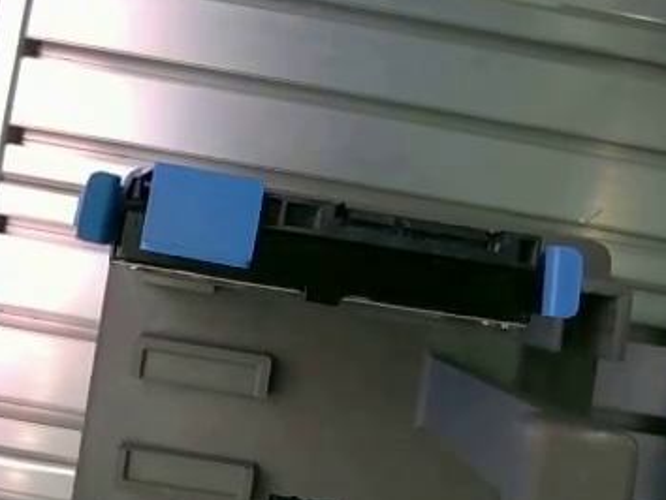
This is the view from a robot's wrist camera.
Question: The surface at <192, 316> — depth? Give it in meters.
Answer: 0.316

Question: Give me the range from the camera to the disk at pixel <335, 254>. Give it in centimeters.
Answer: 17.6

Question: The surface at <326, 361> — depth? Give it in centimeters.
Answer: 32.3

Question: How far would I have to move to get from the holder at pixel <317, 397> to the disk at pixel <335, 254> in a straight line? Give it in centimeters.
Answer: 15.9

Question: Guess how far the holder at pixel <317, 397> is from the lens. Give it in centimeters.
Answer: 32.2

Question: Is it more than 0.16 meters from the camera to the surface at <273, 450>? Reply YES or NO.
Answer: YES

